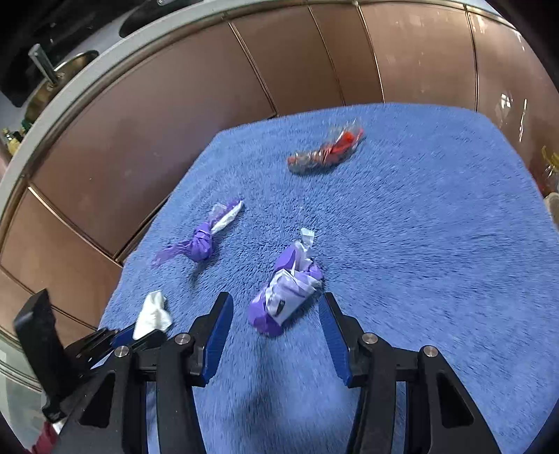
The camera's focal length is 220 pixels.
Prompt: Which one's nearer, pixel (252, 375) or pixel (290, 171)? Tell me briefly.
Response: That's pixel (252, 375).

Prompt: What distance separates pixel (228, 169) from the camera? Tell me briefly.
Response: 13.0 inches.

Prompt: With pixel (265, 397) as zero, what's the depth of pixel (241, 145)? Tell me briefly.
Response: Pixel (241, 145) is 9.3 inches farther back.

